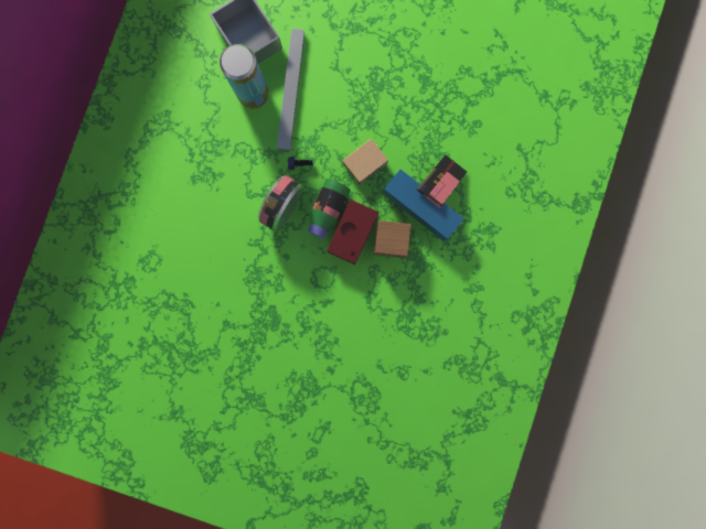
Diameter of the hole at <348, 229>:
25 mm
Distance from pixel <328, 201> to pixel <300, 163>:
88 mm
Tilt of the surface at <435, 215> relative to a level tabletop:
0 degrees
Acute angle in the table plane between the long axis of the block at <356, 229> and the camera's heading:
22 degrees
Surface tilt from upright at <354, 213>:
90 degrees
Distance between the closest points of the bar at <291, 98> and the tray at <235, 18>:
13 mm
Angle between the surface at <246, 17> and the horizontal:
1 degree
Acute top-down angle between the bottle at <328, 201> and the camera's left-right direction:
66 degrees
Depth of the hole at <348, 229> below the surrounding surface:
7 mm
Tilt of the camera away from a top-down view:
3 degrees
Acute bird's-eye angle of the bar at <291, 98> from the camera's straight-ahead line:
4 degrees
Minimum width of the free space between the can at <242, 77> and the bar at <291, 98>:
26 mm
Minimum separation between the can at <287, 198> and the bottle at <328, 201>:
26 mm
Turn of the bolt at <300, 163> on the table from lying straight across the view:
1 degree
